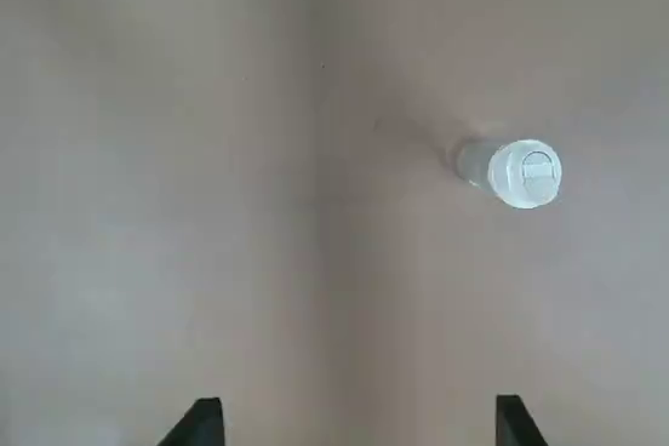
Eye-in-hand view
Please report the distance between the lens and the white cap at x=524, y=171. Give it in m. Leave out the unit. 0.383
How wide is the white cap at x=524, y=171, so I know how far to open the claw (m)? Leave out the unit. 0.065
